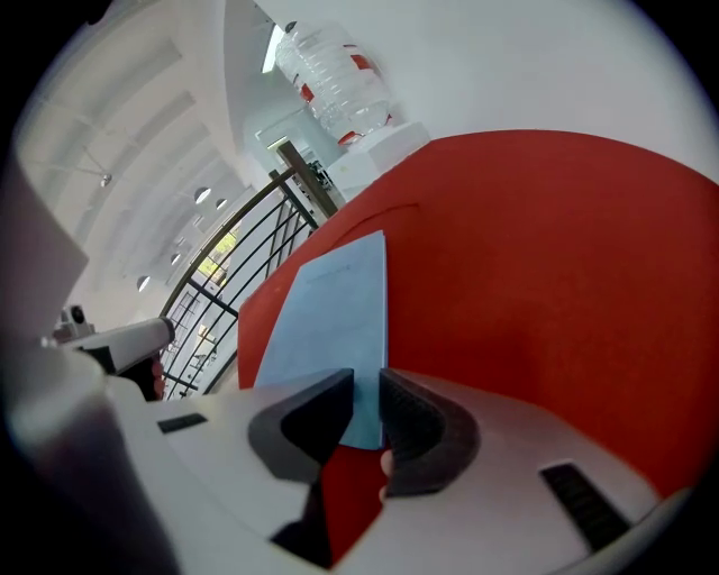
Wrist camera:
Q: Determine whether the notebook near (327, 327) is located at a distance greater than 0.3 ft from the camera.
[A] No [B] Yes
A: B
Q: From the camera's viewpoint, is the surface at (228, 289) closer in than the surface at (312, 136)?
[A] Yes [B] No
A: A
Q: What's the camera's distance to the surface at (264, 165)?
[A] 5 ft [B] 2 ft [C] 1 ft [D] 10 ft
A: D
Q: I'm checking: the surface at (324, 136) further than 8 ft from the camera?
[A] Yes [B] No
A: A
